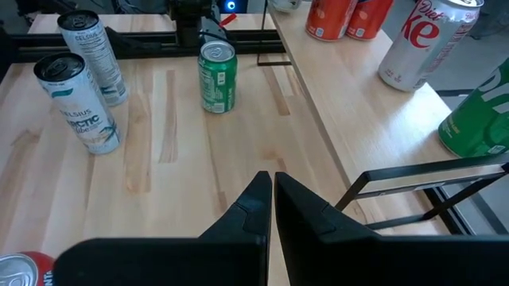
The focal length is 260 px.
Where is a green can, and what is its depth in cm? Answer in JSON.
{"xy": [218, 58], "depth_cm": 40.5}
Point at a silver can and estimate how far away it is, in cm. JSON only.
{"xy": [62, 72], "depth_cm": 30.6}
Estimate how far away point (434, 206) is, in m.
0.398
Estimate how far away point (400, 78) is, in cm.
34.5
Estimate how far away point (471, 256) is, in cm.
3.5
